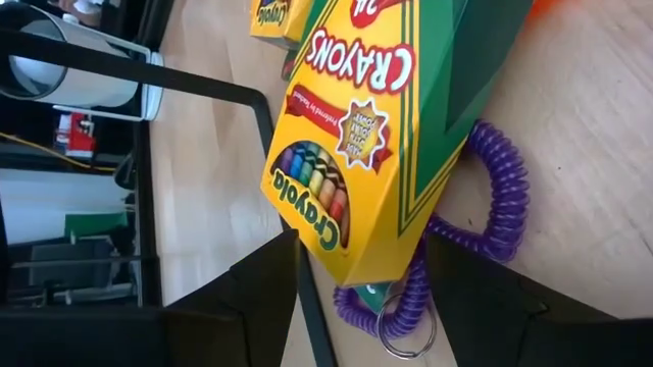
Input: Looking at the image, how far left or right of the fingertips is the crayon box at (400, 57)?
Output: right 1.0 cm
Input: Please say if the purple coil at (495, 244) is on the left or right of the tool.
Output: right
